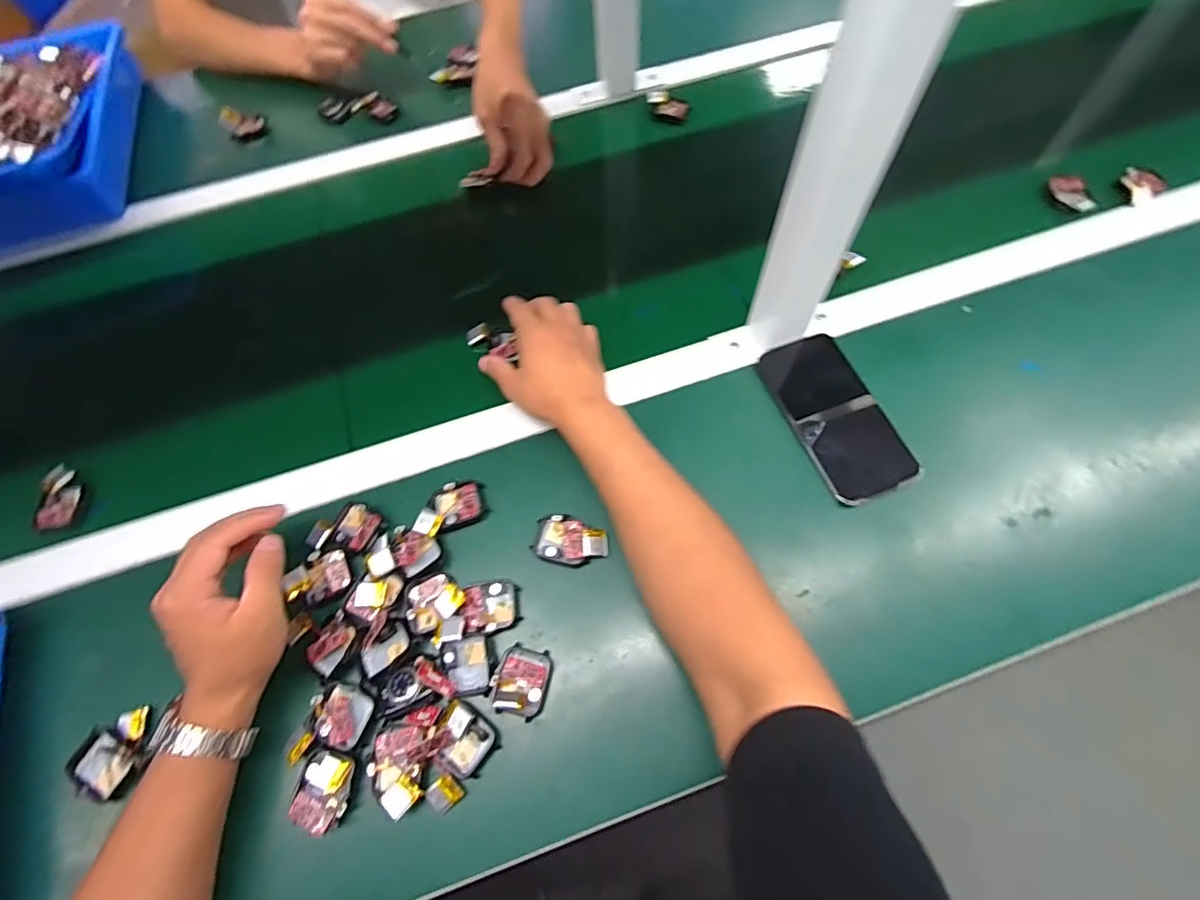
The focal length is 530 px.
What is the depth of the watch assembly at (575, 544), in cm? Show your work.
Edge pixels: (532, 546), (609, 546)
True size ≈ 6.2 cm
Size in pixels = 609 − 532 = 77 px
Depth = focal length × true size ÷ size in pixels = 530 × 6.2 ÷ 77 = 42.7 cm
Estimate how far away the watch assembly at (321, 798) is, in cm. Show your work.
Edge pixels: (339, 753), (309, 835)
True size ≈ 6.0 cm
Size in pixels = √((339 − 309)² + (835 − 753)²) = 87 px
Depth = focal length × true size ÷ size in pixels = 530 × 6.0 ÷ 87 = 36.6 cm
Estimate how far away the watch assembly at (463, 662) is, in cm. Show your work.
Edge pixels: (466, 637), (466, 697)
True size ≈ 4.5 cm
Size in pixels = 697 − 637 = 60 px
Depth = focal length × true size ÷ size in pixels = 530 × 4.5 ÷ 60 = 39.8 cm
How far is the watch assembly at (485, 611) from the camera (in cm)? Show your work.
Edge pixels: (460, 609), (519, 609)
True size ≈ 4.6 cm
Size in pixels = 519 − 460 = 59 px
Depth = focal length × true size ÷ size in pixels = 530 × 4.6 ÷ 59 = 41.3 cm
